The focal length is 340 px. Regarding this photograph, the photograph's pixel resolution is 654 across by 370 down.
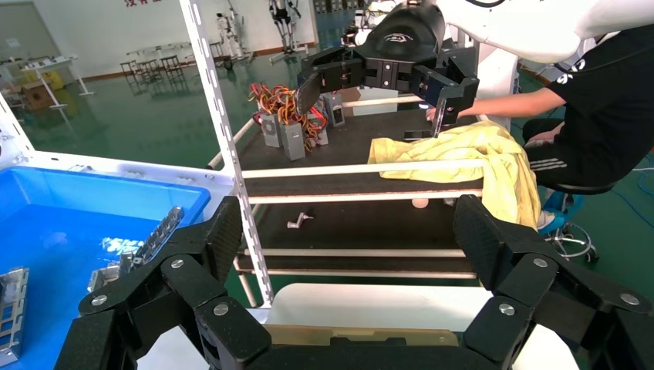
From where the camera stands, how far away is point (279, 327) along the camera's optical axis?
2.210 ft

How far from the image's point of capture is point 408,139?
1389 mm

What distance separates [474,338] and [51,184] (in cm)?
70.3

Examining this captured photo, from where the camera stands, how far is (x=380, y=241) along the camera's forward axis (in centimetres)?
147.8

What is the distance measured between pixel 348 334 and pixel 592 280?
23.90 inches

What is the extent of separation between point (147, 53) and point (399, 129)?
626.0 cm

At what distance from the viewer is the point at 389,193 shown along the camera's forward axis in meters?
1.155

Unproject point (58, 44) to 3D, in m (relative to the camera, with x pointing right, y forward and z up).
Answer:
(-4.859, 6.010, 2.620)

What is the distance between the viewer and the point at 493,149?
134.2cm

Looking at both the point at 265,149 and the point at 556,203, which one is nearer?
the point at 265,149

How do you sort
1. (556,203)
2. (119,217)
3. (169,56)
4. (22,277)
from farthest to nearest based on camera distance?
1. (169,56)
2. (556,203)
3. (119,217)
4. (22,277)

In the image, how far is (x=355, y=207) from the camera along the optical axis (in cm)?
170.8

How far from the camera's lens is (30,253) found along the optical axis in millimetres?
492

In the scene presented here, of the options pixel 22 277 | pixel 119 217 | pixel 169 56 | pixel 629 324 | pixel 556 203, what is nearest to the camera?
pixel 629 324

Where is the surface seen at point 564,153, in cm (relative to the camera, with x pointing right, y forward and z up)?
(127.7, 179.2, 19.5)

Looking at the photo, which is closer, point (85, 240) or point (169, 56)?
point (85, 240)

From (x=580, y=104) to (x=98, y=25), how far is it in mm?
7266

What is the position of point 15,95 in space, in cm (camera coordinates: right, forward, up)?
(-482.3, 514.8, 145.3)

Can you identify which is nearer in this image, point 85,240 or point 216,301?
point 216,301

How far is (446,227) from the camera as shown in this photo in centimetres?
150.7

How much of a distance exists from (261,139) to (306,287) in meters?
0.915

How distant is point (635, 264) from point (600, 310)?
3.102 meters

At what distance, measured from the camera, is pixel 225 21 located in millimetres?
6234
